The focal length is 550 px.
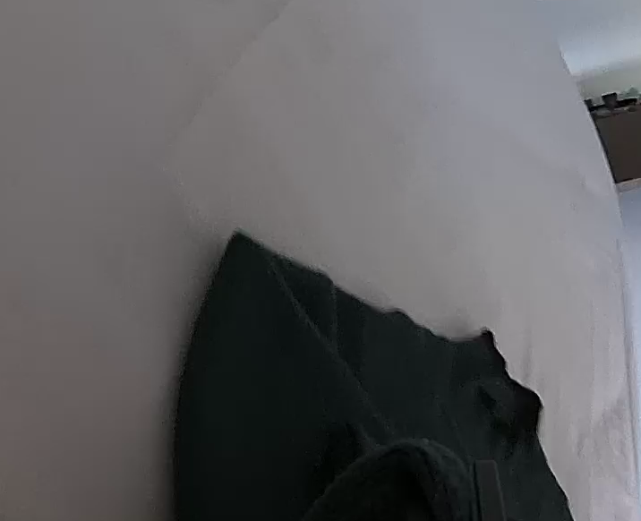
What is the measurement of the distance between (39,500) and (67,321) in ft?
0.17

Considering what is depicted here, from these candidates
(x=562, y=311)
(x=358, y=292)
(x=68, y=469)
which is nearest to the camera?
(x=68, y=469)

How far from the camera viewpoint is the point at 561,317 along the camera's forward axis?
587 mm

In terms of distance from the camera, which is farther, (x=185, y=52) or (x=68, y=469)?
(x=185, y=52)

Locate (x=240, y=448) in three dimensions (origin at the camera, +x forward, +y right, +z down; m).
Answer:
(0.185, -0.030, 0.064)

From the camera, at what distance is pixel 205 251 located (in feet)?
0.69

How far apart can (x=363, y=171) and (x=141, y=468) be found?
0.689 feet

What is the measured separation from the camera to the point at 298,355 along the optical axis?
0.21m

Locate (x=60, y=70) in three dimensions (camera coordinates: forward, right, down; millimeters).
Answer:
(172, -94, -67)

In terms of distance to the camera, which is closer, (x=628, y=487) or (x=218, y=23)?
(x=218, y=23)

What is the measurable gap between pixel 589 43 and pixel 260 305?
3.12 m

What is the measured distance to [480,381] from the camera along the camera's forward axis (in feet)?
1.10

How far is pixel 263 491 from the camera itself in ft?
0.61

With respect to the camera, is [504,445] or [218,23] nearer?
[218,23]

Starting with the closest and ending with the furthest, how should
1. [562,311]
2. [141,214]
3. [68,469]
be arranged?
[68,469] → [141,214] → [562,311]

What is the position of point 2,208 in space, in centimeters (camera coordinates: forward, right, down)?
(14.7, -9.7, -1.8)

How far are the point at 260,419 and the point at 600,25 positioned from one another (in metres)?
3.10

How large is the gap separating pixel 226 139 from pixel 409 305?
15.2 cm

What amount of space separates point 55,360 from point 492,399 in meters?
0.28

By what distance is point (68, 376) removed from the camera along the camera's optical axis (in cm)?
15.3

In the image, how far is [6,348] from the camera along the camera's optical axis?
0.14m

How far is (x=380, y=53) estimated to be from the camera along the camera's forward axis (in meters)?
0.37

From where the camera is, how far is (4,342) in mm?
139
